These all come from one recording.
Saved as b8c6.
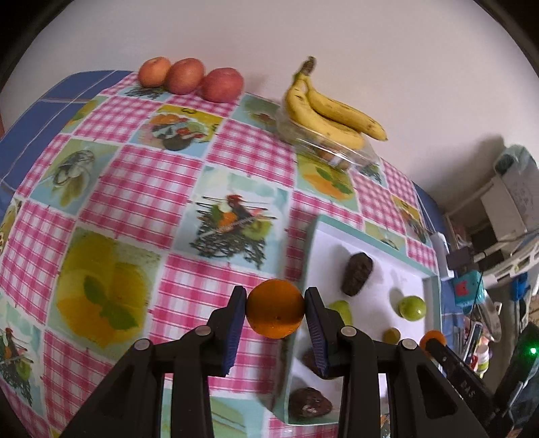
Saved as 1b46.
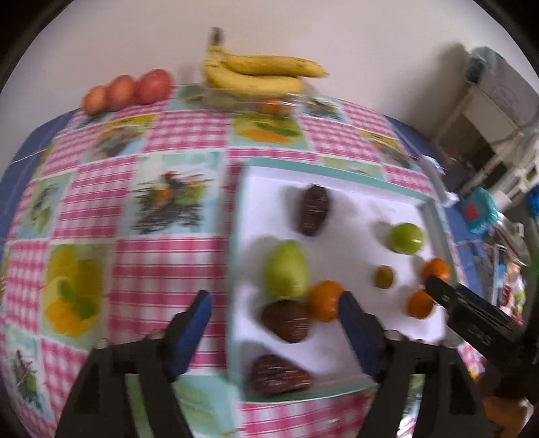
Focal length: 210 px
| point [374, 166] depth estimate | 11.2 inches |
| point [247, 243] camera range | 7.7 inches |
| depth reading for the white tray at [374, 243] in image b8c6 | 10.5 inches |
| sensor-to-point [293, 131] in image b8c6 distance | 11.2 inches |
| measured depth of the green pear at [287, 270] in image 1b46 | 6.1 inches |
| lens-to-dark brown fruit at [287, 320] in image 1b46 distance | 5.7 inches |
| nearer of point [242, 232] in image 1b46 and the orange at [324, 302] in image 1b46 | the orange at [324, 302] in image 1b46 |
